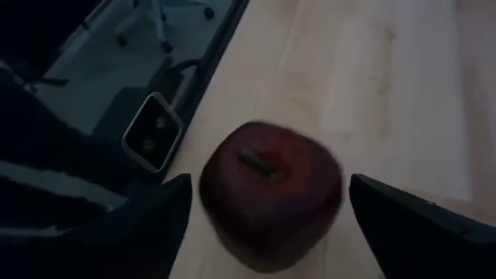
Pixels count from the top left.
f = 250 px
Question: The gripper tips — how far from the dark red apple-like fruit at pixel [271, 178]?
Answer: 0.4in.

